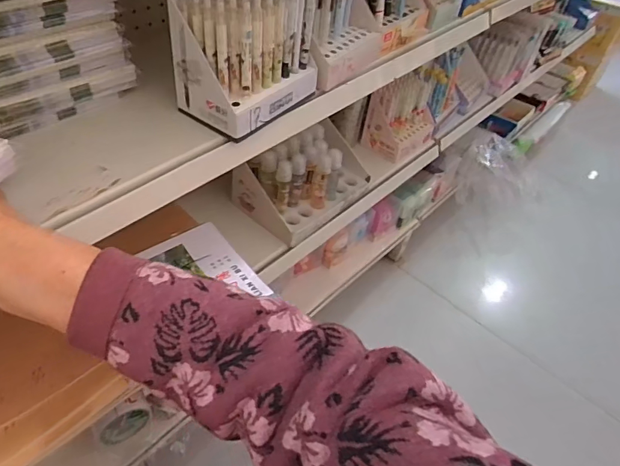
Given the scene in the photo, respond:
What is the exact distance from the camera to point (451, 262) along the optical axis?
53.92 inches

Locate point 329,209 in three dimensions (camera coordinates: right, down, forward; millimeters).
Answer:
(32, -43, 808)

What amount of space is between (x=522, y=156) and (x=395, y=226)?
51.3 cm

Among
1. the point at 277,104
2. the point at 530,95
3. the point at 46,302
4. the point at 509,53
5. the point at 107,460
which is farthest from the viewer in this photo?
the point at 530,95

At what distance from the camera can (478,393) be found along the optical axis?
1.230 meters

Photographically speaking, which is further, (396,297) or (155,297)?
(396,297)

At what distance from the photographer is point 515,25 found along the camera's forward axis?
121.7cm

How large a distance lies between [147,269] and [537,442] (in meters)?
1.169

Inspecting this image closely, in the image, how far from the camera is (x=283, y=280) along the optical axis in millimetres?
951

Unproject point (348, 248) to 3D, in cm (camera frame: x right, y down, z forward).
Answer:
(8.3, 3.1, 104.7)

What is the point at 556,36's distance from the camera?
1.459m

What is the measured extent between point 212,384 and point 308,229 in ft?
1.652

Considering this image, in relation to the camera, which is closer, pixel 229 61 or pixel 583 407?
pixel 229 61

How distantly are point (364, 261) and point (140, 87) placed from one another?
0.696m

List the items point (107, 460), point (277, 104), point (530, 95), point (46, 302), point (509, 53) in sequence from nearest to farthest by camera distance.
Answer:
point (46, 302) < point (277, 104) < point (107, 460) < point (509, 53) < point (530, 95)

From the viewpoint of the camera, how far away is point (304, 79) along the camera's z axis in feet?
1.784

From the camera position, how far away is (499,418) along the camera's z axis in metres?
1.220

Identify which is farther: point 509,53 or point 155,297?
point 509,53

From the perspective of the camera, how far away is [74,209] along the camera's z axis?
0.396 m

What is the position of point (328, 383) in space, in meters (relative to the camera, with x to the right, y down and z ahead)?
(0.010, 0.088, 0.280)

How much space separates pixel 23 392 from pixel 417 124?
0.866m

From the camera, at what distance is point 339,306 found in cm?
133.0

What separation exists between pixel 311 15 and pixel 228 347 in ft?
1.272
